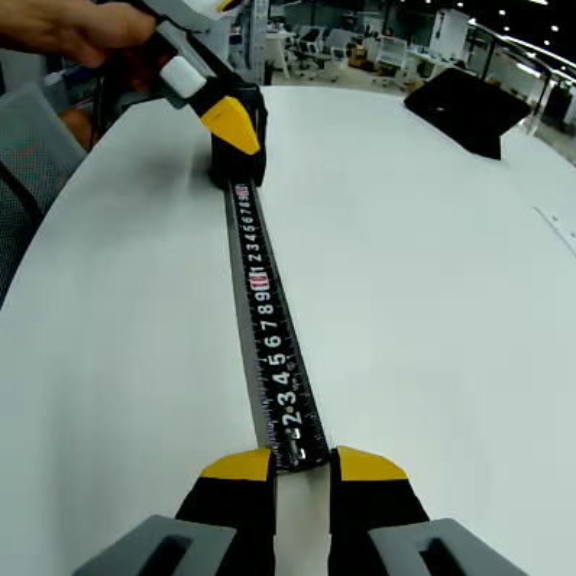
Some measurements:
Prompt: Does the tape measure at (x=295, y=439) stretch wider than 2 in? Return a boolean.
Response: false

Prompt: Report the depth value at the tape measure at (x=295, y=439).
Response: Maybe 11.6 cm.

